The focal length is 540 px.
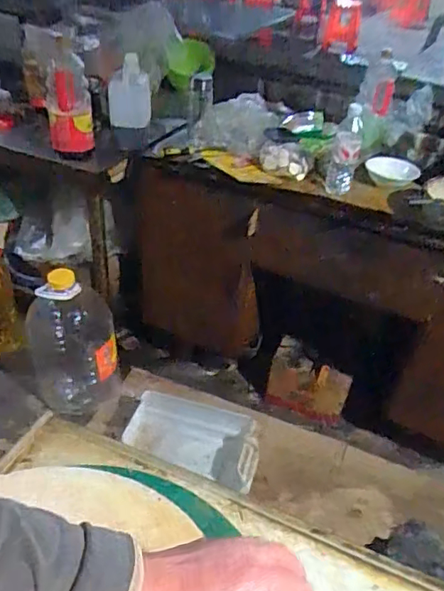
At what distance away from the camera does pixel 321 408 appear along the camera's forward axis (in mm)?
1996

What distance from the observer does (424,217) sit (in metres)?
1.467

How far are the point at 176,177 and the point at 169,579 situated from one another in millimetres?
1482

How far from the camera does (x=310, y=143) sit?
184.5cm

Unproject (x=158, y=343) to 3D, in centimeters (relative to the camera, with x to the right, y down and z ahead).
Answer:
(-26.3, 19.8, 222.6)

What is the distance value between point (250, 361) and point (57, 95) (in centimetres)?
114.5

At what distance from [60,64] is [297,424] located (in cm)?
141.5

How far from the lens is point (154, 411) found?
1.846 metres

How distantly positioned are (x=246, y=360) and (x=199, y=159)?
80.1cm

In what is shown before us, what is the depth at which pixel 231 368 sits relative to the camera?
7.098 feet

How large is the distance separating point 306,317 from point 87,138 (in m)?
0.953

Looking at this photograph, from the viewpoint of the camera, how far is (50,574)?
1.131 ft

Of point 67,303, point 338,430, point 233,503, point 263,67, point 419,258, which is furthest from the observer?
point 263,67

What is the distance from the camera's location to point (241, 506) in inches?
30.20

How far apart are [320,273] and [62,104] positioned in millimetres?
986

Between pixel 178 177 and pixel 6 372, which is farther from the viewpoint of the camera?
pixel 6 372

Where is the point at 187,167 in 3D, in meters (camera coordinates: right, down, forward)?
(-0.108, -0.396, 1.726)

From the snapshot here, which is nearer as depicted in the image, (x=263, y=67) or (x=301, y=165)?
(x=301, y=165)

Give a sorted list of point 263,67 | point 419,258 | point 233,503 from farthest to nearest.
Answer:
1. point 263,67
2. point 419,258
3. point 233,503

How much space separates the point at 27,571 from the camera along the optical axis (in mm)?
335

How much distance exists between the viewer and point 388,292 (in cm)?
175.2

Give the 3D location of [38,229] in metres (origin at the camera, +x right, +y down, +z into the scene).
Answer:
(-0.623, -0.221, 1.874)

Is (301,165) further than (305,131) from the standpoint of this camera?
No
